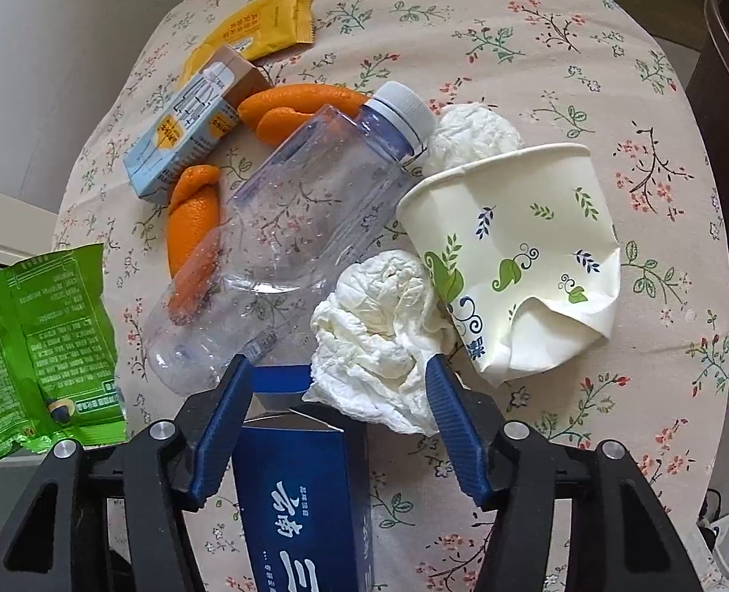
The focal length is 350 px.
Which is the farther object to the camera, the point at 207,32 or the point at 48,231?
the point at 48,231

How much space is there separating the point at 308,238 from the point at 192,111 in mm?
143

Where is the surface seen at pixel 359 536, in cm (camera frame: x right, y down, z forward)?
(0.0, 10.3, 12.5)

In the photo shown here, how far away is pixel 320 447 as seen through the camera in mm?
125

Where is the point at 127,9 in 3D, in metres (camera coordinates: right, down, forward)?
(-0.442, -0.541, 0.380)

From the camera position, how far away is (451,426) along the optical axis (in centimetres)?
9.3

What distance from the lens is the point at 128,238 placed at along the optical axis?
0.791 feet

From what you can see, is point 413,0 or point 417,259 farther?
point 413,0

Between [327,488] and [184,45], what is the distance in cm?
41.4

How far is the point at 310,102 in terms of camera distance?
169mm

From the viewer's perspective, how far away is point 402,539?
147 millimetres

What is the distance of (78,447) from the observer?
5.8 cm

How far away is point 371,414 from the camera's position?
0.419ft

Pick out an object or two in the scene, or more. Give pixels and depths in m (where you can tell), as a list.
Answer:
- light-blue drink carton (192,125): 0.191 m
- crumpled white tissue (381,331): 0.136 m
- blue carton (306,508): 0.123 m
- yellow wrapper (261,23): 0.213 m
- crushed clear bottle (295,228)
- dented paper cup (518,257): 0.124 m

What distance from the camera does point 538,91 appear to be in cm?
15.3

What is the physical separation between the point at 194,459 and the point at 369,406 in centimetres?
7.3

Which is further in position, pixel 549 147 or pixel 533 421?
pixel 533 421

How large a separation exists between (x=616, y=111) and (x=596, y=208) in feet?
0.281
